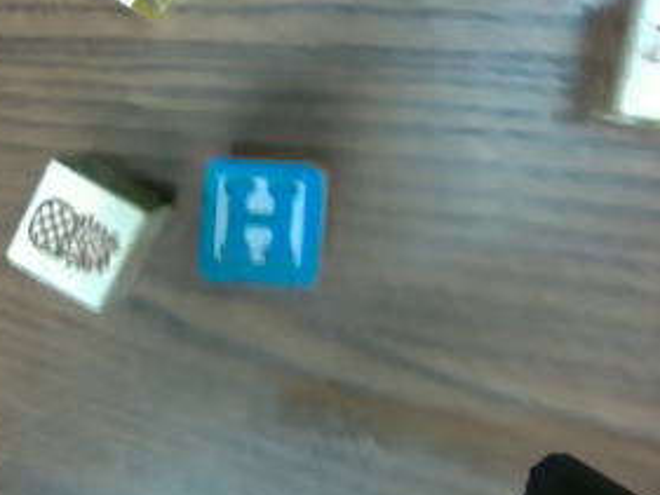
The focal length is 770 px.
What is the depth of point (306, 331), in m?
0.22
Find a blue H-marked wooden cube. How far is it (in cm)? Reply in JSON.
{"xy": [264, 226], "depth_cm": 19.0}
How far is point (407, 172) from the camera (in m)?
0.21
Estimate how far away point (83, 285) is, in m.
0.20
